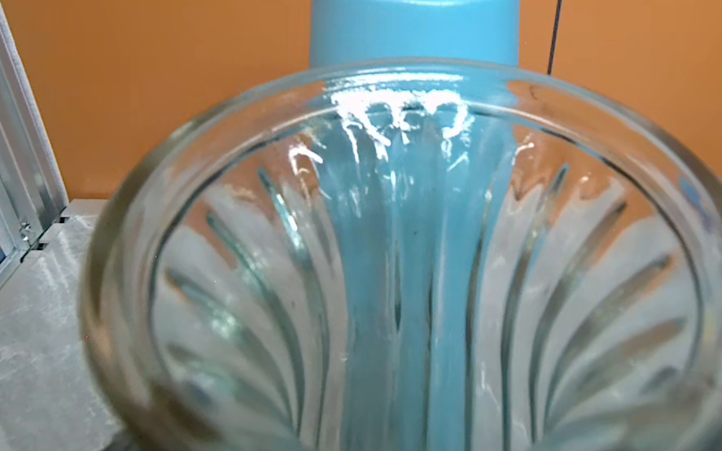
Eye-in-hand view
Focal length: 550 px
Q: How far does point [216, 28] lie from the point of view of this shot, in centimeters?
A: The depth of point [216, 28] is 39.4 centimeters.
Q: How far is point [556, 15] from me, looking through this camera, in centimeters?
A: Point [556, 15] is at a depth of 36.1 centimeters.
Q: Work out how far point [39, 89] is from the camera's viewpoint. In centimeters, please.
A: From the lens, point [39, 89] is about 43.9 centimeters away.
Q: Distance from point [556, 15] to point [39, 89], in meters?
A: Point [39, 89] and point [556, 15] sit about 0.392 meters from each other.
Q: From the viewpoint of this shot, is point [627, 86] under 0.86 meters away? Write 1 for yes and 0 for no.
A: 1
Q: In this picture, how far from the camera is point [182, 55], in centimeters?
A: From the lens, point [182, 55] is about 41.0 centimeters away.
